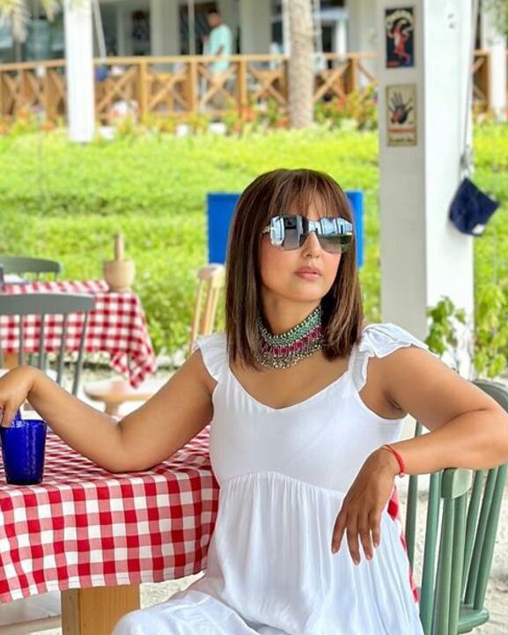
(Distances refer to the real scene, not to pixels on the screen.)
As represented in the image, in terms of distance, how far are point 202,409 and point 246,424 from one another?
0.60ft

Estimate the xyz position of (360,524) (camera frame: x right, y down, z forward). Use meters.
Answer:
(0.16, 0.31, 2.57)

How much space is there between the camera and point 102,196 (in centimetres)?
1420

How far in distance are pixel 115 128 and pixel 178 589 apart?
535 inches

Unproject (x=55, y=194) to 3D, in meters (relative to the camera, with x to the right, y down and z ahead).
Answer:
(-1.65, -1.03, 14.15)

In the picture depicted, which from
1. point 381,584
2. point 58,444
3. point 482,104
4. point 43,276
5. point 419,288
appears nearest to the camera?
point 381,584

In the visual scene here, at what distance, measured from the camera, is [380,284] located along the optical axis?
7095 mm

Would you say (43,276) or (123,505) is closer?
(123,505)

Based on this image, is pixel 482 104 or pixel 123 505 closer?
pixel 123 505

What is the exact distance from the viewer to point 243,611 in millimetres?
2731

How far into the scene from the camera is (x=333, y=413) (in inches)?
110

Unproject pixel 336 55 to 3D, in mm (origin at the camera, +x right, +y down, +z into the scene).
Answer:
(954, -3040, 19970)

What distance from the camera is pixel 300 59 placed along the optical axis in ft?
60.8

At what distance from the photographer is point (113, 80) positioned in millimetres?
19155

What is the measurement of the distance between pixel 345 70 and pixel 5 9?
25.9 feet

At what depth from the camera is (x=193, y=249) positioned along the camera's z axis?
11566 millimetres

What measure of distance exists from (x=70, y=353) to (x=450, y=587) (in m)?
5.29

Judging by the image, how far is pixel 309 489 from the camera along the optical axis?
277 centimetres

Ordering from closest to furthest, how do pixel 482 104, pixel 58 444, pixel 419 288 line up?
1. pixel 58 444
2. pixel 419 288
3. pixel 482 104

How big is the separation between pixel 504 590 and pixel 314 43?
740 inches

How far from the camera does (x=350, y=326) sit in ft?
9.46

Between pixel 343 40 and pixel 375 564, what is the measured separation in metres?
21.2

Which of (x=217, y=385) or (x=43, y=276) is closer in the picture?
(x=217, y=385)
